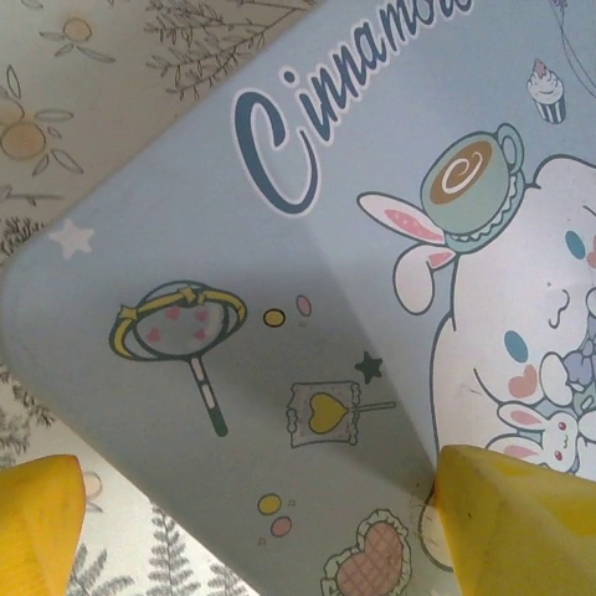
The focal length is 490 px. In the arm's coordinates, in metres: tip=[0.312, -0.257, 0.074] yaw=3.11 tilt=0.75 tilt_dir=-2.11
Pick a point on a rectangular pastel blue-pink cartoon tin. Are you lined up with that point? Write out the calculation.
Rectangular pastel blue-pink cartoon tin: pixel (370, 263)
Going straight down, the gripper lands at: (258, 475)
Offset right in the image ≈ 0.018 m
Offset up in the image ≈ 0.040 m
Image right, in the arm's axes = (cos(yaw), sin(yaw)) = (cos(3.11), sin(3.11)) = (-1.000, 0.032)
Image up, in the arm's axes = (-sin(yaw), cos(yaw)) = (-0.032, -1.000)
Move = offset right × image right + offset up × image up = 0.018 × (-1.000, 0.032) + 0.040 × (-0.032, -1.000) = (-0.019, -0.039) m
New position = tip + move = (0.312, -0.257) + (-0.019, -0.039) = (0.293, -0.296) m
Length of the move = √((-0.019)² + (-0.039)²) = 0.043 m
Lined up (within 0.02 m)? 0.043 ≥ 0.02, so no
